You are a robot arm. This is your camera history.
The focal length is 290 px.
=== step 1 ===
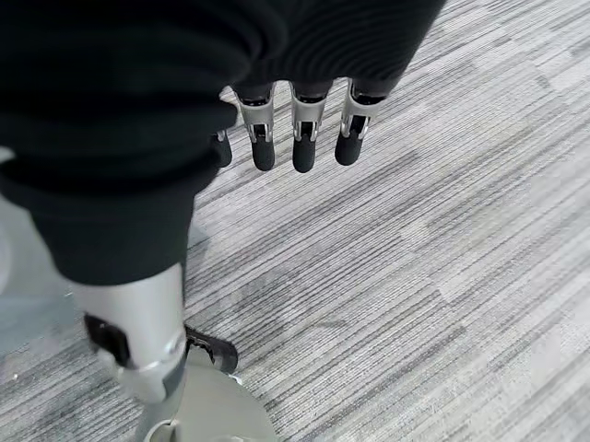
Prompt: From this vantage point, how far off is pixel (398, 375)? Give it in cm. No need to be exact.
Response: around 45 cm

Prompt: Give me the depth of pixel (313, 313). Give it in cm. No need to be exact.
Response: around 46 cm

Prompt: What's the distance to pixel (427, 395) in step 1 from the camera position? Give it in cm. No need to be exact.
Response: around 44 cm

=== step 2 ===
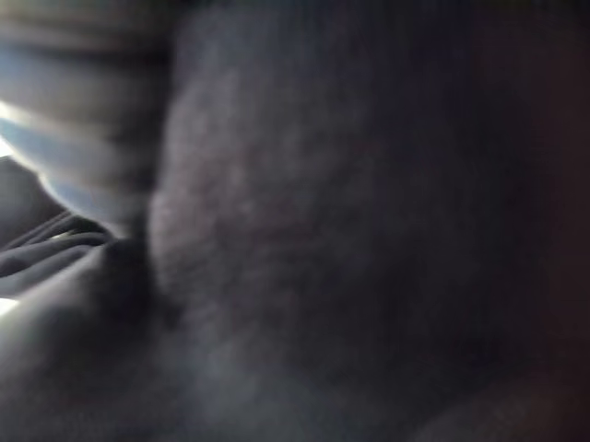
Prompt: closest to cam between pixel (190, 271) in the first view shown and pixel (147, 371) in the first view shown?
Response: pixel (147, 371) in the first view shown

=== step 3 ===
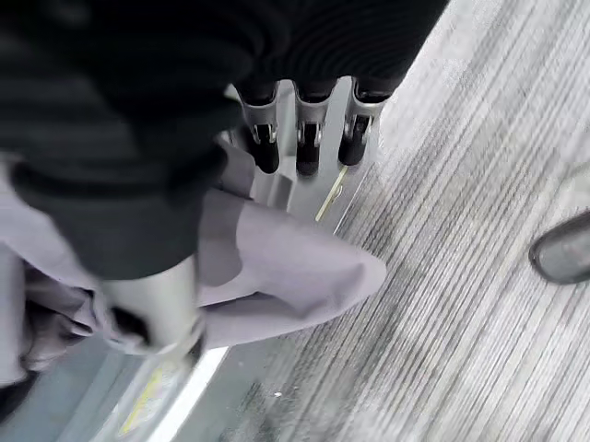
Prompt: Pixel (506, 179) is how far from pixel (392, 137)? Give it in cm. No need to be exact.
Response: around 14 cm

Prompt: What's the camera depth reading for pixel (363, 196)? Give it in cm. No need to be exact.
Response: around 38 cm

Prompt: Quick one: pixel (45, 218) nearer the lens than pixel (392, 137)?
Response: yes

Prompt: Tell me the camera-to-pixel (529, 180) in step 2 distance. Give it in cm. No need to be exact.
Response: around 8 cm

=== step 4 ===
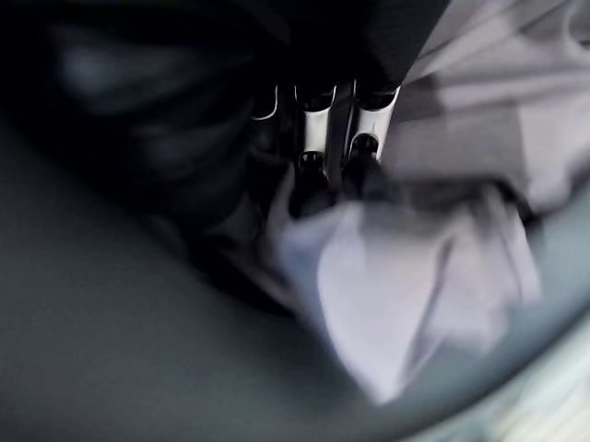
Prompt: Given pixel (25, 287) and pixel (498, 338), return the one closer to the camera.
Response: pixel (25, 287)

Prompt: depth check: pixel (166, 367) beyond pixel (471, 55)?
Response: no

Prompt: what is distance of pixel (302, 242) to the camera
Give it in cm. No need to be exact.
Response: around 7 cm

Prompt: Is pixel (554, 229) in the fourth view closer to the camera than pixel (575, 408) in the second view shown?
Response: no

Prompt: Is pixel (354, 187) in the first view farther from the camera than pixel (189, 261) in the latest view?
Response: yes

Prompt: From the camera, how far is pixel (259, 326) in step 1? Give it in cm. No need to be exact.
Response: around 46 cm

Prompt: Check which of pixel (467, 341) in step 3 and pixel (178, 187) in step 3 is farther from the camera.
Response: pixel (467, 341) in step 3

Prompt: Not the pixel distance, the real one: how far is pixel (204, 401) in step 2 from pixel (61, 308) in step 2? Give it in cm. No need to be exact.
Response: around 5 cm

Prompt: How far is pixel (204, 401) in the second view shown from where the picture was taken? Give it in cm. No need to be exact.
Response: around 7 cm

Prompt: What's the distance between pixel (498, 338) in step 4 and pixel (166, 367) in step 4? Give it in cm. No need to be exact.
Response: around 16 cm

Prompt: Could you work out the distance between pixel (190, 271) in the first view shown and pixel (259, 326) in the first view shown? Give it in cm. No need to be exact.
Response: around 14 cm

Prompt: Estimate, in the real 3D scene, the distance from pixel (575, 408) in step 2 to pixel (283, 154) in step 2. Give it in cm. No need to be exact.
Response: around 9 cm

